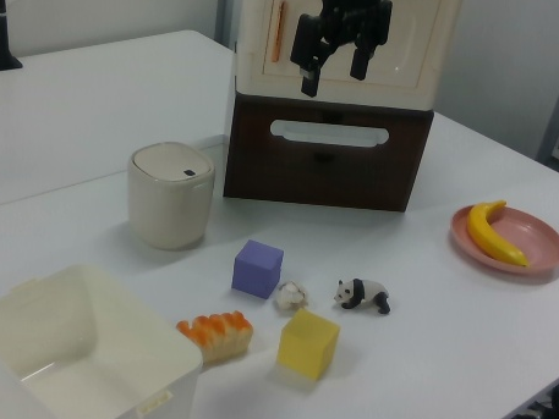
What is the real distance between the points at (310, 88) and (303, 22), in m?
0.087
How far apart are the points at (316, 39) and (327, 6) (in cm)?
4.3
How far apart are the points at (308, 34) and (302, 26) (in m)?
0.014
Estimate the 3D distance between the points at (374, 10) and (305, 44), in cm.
12.0
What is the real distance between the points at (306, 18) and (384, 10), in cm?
12.4
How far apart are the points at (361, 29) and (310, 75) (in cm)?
8.5
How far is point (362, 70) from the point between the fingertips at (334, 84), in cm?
4.6
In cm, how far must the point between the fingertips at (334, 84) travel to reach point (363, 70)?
4.7
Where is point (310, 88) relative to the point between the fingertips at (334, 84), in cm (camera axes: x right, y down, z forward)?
-3.7, 1.1, -4.0
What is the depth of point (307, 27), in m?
0.886
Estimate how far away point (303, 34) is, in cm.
89.6
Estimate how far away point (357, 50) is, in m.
0.984
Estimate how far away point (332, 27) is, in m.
0.898
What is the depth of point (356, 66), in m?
0.994
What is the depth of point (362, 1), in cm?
87.4
